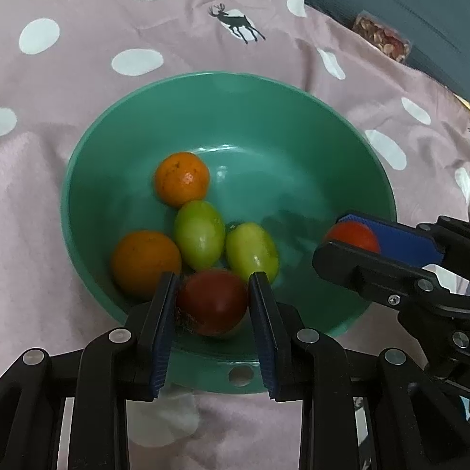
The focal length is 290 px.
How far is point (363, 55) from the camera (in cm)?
46.9
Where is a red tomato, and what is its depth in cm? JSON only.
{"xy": [213, 301], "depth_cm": 10.2}
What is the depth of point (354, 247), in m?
0.108
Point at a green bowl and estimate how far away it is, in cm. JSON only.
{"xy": [313, 117], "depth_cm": 21.7}
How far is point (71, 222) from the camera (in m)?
0.143
